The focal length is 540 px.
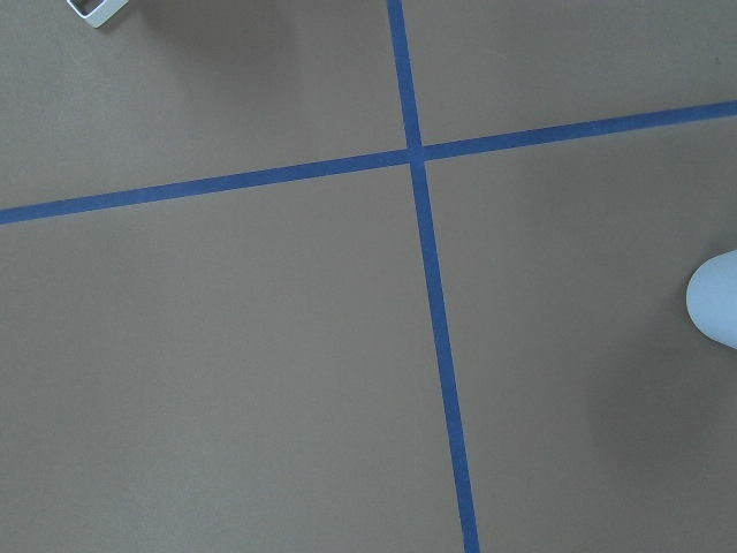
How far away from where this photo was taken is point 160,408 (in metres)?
0.364

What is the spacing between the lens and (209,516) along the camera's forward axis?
362mm

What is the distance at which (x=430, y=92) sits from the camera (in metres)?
0.358

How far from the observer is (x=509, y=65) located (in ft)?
1.167

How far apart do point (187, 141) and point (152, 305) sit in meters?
0.114

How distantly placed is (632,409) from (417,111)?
0.243 meters

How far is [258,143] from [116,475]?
0.246 meters

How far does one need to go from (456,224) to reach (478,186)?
29 millimetres

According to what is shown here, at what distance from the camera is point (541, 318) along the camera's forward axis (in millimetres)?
355

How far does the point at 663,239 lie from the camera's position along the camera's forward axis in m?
0.352

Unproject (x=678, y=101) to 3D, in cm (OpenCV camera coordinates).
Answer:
(20.4, -11.7, 35.1)

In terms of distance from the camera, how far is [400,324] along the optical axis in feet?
1.176

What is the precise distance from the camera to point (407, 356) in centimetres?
35.8

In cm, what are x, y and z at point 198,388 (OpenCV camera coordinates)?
(-11.6, 7.4, 36.3)

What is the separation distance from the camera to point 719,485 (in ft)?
1.147

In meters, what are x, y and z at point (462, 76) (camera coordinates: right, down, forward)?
(0.062, -0.135, 0.357)

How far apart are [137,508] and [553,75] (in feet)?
1.326

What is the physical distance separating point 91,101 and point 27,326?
0.161 meters
